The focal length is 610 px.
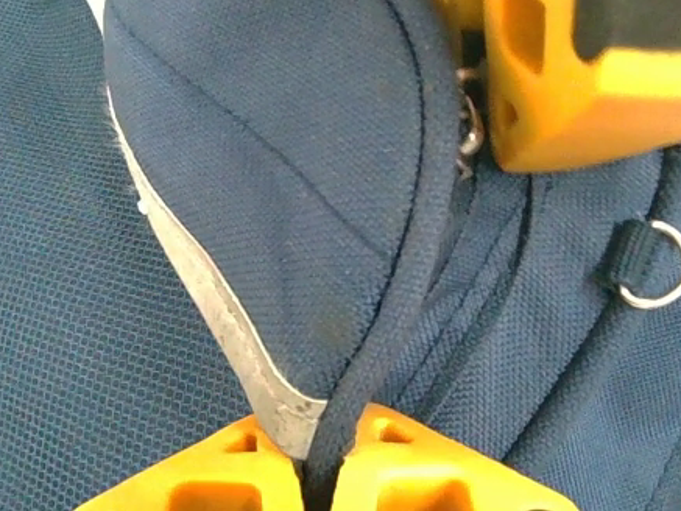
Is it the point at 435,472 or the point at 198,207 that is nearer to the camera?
the point at 435,472

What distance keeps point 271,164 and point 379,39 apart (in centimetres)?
2.2

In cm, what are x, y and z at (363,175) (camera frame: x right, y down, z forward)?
(0.3, -1.0, 7.8)

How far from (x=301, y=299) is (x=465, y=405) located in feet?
0.11

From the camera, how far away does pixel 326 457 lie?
76 mm

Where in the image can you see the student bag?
(17, 192)

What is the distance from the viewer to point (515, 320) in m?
0.10

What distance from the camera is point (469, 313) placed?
9.7 cm

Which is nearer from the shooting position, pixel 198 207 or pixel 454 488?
pixel 454 488

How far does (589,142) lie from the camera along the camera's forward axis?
75 millimetres

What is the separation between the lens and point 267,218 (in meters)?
0.09

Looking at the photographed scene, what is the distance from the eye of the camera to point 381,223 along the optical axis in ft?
0.26

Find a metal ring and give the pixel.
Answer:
(658, 265)

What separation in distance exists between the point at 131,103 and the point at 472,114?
0.176 feet

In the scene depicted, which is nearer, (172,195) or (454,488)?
(454,488)

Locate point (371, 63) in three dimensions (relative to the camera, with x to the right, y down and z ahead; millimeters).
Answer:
(4, -25, 77)

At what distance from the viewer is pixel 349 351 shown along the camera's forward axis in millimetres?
79

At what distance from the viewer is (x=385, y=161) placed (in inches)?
3.04
